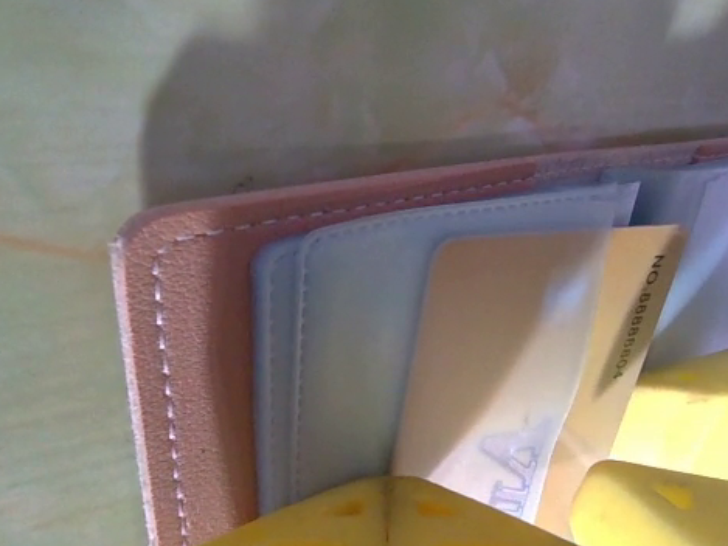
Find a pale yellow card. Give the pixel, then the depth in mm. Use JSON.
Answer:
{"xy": [520, 351], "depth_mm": 99}

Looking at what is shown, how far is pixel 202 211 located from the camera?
0.207 ft

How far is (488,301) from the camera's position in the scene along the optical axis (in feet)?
0.296

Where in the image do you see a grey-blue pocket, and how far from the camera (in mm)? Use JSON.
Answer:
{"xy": [334, 343], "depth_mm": 78}

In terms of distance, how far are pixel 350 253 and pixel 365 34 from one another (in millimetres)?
25

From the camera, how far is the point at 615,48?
9.4 cm

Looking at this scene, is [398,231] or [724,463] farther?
[724,463]

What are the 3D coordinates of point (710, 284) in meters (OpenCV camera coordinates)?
(0.073, 0.002, 0.126)

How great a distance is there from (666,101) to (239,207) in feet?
0.270

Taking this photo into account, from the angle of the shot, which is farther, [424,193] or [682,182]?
[682,182]

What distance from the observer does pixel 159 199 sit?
0.210ft

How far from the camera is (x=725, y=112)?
0.392ft

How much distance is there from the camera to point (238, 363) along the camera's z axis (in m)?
0.073

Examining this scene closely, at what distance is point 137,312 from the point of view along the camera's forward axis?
0.208 feet

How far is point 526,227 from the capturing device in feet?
0.293

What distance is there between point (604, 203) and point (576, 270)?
0.46 inches

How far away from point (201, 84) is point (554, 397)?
8.1cm

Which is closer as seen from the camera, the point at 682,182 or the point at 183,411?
the point at 183,411

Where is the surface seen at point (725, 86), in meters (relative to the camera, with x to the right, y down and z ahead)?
(0.070, -0.036, 0.116)
